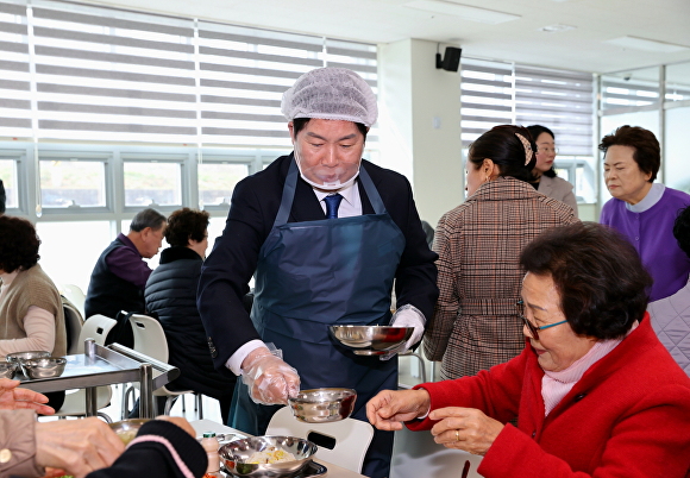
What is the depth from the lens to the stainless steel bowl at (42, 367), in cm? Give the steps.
Edges: (21, 368), (66, 364)
Actual size across the line of sight ~ 14.5 cm
Size in the image = sqrt((66 - 21)**2 + (368 - 364)**2) = 45 px
Focal length ~ 720 px
Depth = focal length * actual size / size in the image = 720 * 14.5 / 45 = 232.0 cm
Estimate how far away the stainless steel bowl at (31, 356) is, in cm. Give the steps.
Edges: (6, 359), (50, 352)
Actual size across the line of sight ~ 15.5 cm
Size in the image = sqrt((50 - 6)**2 + (359 - 352)**2) = 45 px
Depth = focal length * actual size / size in the image = 720 * 15.5 / 45 = 248.0 cm
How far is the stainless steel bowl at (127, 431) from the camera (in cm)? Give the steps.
Edges: (122, 441), (150, 419)
Actual size across the line of sight ~ 6.1 cm
Size in the image = sqrt((150 - 122)**2 + (441 - 419)**2) = 36 px
Depth = focal length * actual size / size in the image = 720 * 6.1 / 36 = 122.0 cm
